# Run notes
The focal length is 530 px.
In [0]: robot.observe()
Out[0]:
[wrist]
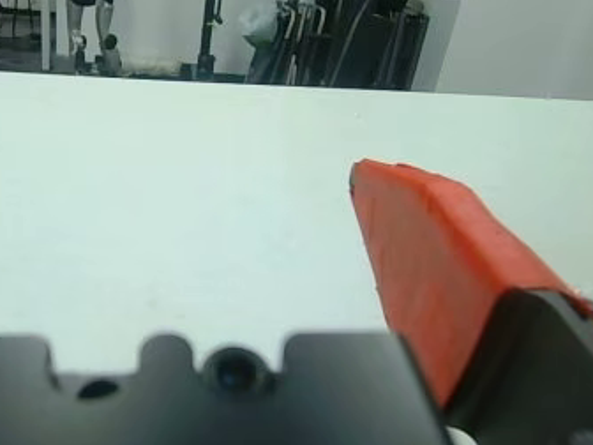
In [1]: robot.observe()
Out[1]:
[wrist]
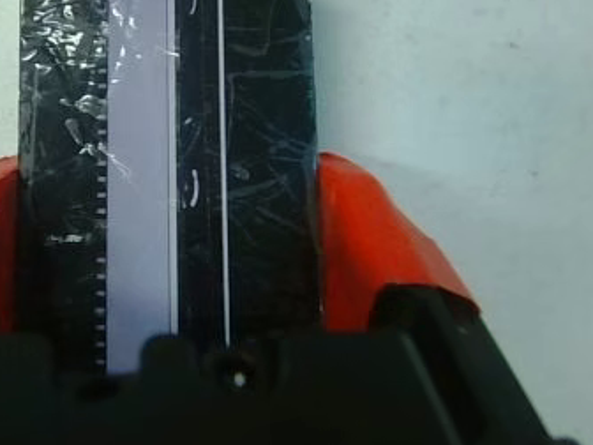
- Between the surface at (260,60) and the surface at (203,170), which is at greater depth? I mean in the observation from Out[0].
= surface at (260,60)
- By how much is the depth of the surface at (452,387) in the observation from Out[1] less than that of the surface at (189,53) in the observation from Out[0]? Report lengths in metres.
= 4.05
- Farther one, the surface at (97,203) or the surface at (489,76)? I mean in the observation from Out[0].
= surface at (489,76)
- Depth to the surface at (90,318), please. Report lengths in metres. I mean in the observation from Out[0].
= 0.24
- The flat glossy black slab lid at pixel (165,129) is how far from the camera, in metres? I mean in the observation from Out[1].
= 0.10
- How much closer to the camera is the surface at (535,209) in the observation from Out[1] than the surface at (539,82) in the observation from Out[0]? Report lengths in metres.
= 3.64
